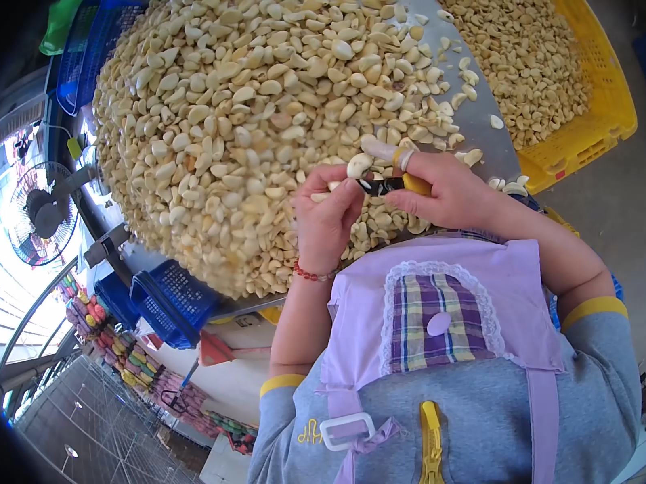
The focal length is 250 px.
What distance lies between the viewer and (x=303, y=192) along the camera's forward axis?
271 millimetres

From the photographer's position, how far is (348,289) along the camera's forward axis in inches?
9.09

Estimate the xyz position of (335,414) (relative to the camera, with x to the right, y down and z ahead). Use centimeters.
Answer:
(0.6, 13.2, 15.7)

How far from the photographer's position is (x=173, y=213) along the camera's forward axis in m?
0.328

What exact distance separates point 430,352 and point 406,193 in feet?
0.469

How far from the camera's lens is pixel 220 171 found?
12.55 inches

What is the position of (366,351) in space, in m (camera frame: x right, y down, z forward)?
(0.032, 0.083, 0.174)

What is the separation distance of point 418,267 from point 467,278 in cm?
5.4

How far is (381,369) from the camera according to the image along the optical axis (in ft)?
0.474

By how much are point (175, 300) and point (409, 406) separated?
567 mm

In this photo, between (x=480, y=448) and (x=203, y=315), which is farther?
(x=203, y=315)

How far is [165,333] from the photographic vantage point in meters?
0.699

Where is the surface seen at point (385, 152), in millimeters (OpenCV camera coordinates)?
(57, -84, 217)

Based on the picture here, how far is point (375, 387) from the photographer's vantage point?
0.164 meters

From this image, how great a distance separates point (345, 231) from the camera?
296mm

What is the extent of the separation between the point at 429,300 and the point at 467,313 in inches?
1.35

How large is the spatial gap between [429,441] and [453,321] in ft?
0.316

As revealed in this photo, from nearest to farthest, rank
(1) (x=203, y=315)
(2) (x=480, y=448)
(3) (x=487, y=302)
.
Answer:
(2) (x=480, y=448), (3) (x=487, y=302), (1) (x=203, y=315)

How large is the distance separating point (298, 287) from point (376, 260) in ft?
0.354

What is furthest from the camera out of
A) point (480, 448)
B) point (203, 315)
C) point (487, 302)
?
point (203, 315)

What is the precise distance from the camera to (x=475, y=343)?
131mm

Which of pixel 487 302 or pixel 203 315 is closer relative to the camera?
pixel 487 302
